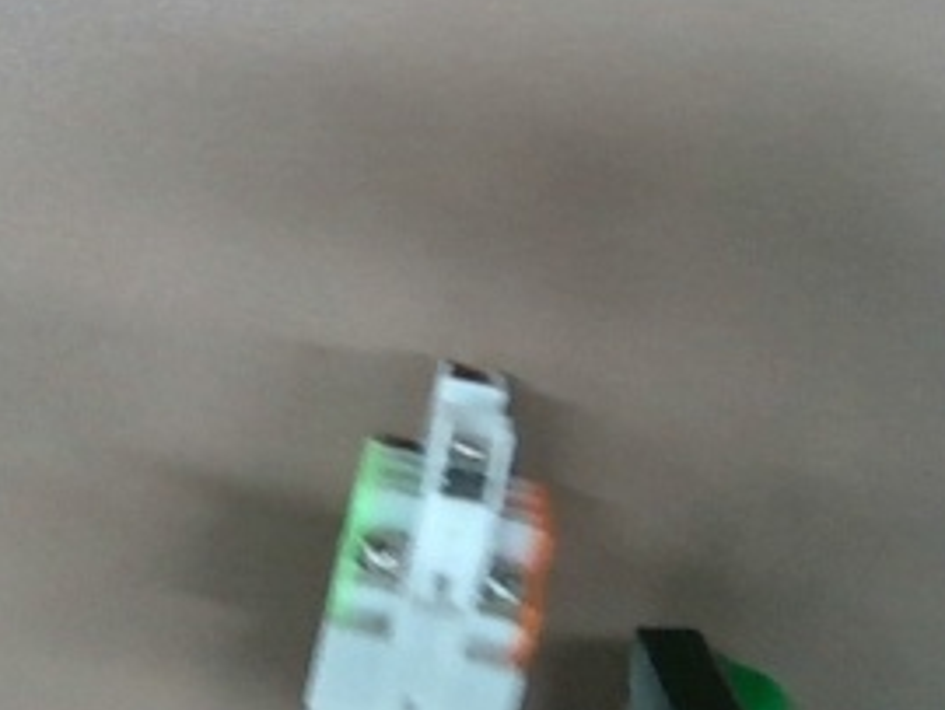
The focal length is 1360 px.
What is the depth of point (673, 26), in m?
0.221
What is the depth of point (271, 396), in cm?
23.4
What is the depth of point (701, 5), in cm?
22.1
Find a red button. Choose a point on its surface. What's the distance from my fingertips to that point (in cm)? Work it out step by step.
Where the fingertips would meet: pixel (251, 709), depth ≈ 16.4 cm
Red button: pixel (425, 659), depth ≈ 20.1 cm
Ahead = object depth - fingertip depth = 20.1 - 16.4 = 3.7 cm
Right of the fingertips ≈ 2.4 cm
Down from the fingertips ≈ 0.7 cm
Distance = √(ahead² + right² + down²) = √(3.7² + 2.4² + 0.7²) = 4.5 cm
